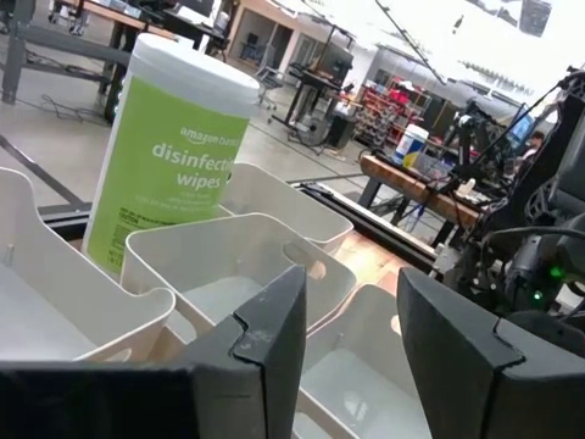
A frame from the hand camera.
<question>Looking at this photo, what's the depth of the pale green canister @ (x=171, y=134)? (in millimetres)</question>
<answer>Approx. 313 millimeters</answer>
<question>The spot at (x=221, y=182) is how far from the camera? (in millimetres)</question>
<answer>Approx. 364 millimeters</answer>
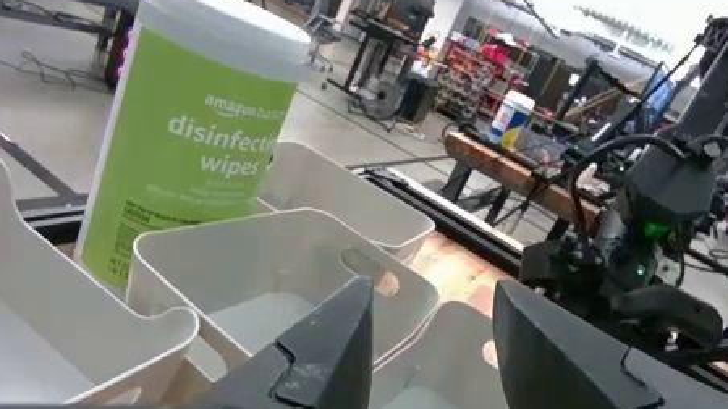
<question>Looking at this photo, what's the depth of the bins @ (x=427, y=396)? (in millimetres)</question>
<answer>Approx. 401 millimeters</answer>
<question>The spot at (x=93, y=133) is how far from the camera? (in millimetres)</question>
<answer>Approx. 2704 millimeters</answer>
